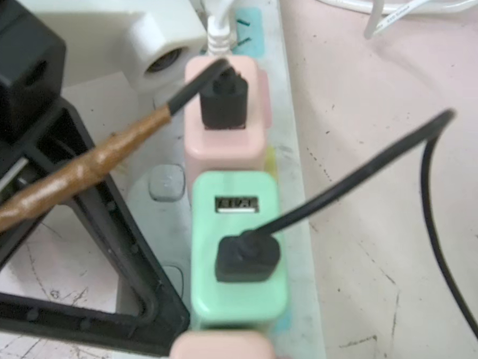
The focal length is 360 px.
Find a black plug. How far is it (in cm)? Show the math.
Pixel: (247, 260)
Opposite edges: (216, 256), (280, 256)
Span in pixels = 280 - 216 = 64 px
Physical span ≈ 1.5 cm
Distance = focal length · physical span / span in pixels = 360 · 1.5 / 64 = 8.4 cm
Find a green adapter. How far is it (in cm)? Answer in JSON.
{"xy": [236, 198], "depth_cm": 10.2}
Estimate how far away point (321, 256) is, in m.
0.173
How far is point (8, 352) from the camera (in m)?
0.156
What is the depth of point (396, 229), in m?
0.179
